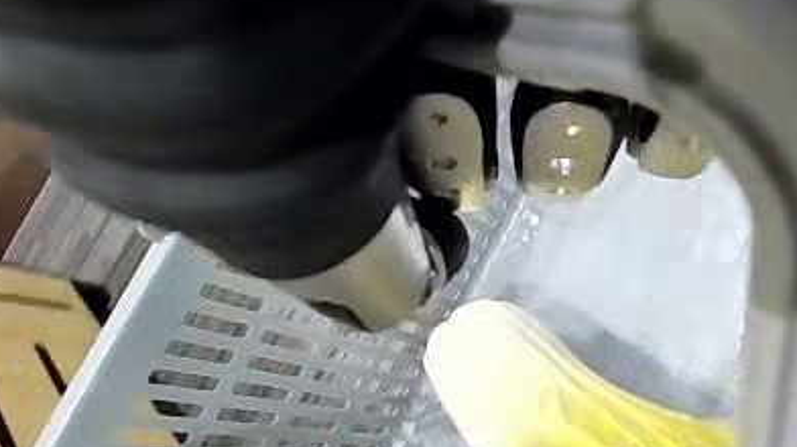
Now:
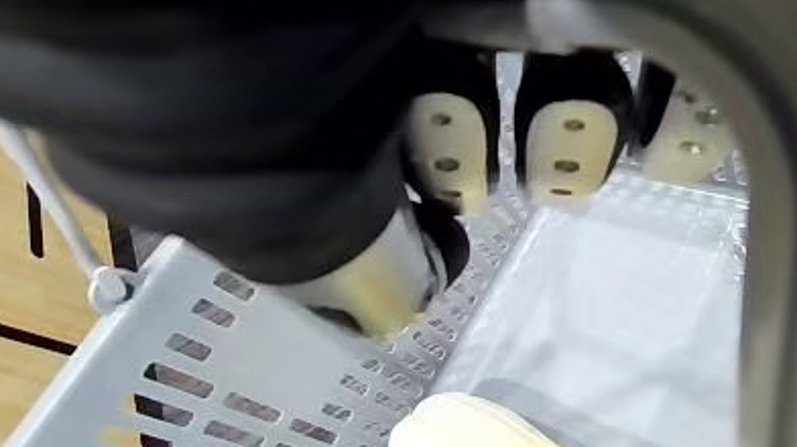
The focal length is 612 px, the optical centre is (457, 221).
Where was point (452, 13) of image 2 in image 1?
on the gripper
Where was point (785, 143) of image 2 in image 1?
on the gripper
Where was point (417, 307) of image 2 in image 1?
on the gripper
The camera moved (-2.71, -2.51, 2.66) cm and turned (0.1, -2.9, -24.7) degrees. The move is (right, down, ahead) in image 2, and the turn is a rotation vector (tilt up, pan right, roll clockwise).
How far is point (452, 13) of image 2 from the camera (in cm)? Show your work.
Match in image 1: it moves with the camera, so can't triangulate
Depth by eye ≈ 6.4 cm
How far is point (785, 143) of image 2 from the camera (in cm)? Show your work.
Match in image 1: it moves with the camera, so can't triangulate
Depth by eye ≈ 5.5 cm
